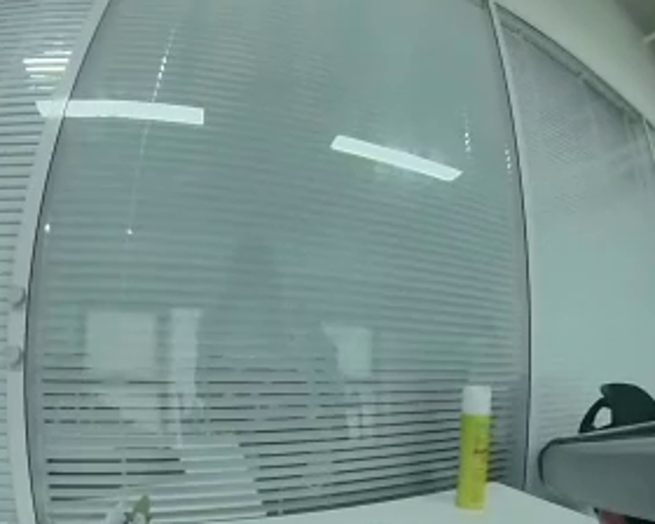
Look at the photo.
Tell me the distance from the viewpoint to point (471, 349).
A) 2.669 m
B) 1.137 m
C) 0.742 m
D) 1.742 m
C)
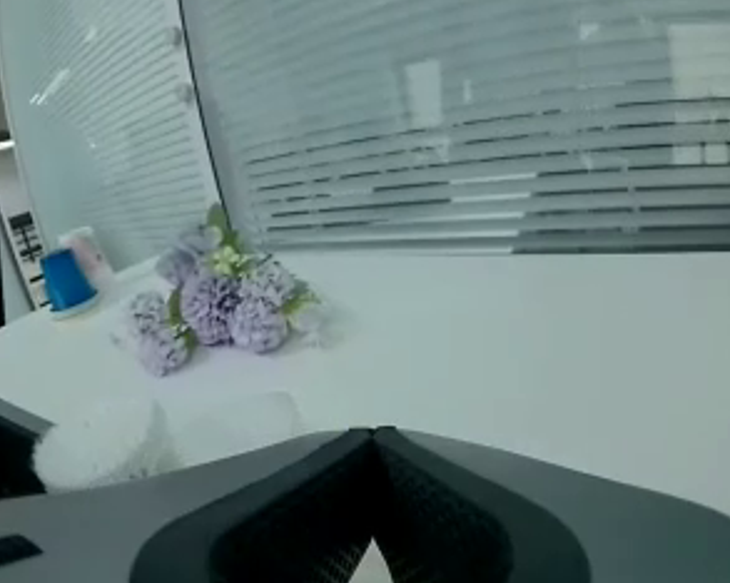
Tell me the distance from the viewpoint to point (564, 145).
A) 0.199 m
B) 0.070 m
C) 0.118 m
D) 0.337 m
D)
